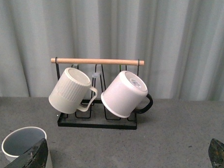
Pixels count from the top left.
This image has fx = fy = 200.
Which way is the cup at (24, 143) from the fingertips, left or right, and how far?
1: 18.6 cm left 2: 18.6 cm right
1
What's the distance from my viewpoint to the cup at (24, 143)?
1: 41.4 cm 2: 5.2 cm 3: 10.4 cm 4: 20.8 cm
1
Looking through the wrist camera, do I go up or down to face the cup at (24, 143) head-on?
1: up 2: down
2
